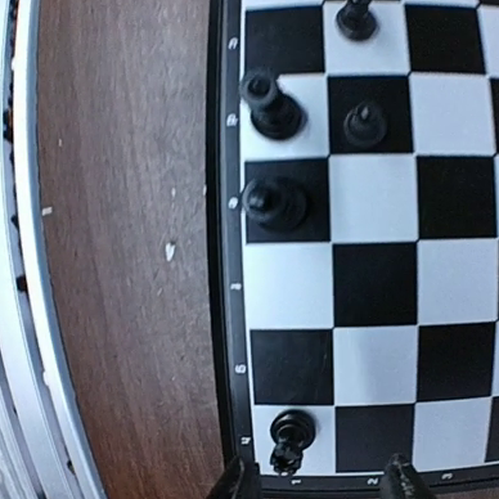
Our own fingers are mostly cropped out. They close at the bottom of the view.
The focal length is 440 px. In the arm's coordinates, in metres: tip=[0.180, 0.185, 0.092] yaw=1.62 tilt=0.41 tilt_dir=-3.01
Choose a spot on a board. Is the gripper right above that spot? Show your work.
Board: pixel (479, 309)
Going straight down, the gripper lands at: (325, 384)
Gap right in the picture ≈ 0.058 m
Gap up in the picture ≈ 0.028 m
Picture right, in the arm's axes = (cos(yaw), sin(yaw)) = (cos(1.62), sin(1.62)) = (-0.049, 0.999)
Picture up, in the arm's axes = (-sin(yaw), cos(yaw)) = (-0.999, -0.049)
Move = gap right × picture right + gap up × picture up = 0.058 × (-0.049, 0.999) + 0.028 × (-0.999, -0.049) = (-0.031, 0.057) m
Goal = tip + move = (0.180, 0.185) + (-0.031, 0.057) = (0.149, 0.242) m
Distance to move = √((-0.031)² + 0.057²) = 0.065 m
Lined up (within 0.02 m)? 0.065 ≥ 0.02, so no
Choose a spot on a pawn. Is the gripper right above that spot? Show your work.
Pawn: pixel (355, 19)
Going straight down, the gripper lands at: (325, 384)
Gap right in the picture ≈ 0.014 m
Gap up in the picture ≈ 0.136 m
Picture right, in the arm's axes = (cos(yaw), sin(yaw)) = (cos(1.62), sin(1.62)) = (-0.049, 0.999)
Picture up, in the arm's axes = (-sin(yaw), cos(yaw)) = (-0.999, -0.049)
Move = gap right × picture right + gap up × picture up = 0.014 × (-0.049, 0.999) + 0.136 × (-0.999, -0.049) = (-0.137, 0.007) m
Goal = tip + move = (0.180, 0.185) + (-0.137, 0.007) = (0.043, 0.192) m
Distance to move = √((-0.137)² + 0.007²) = 0.137 m
Lined up (within 0.02 m)? 0.137 ≥ 0.02, so no
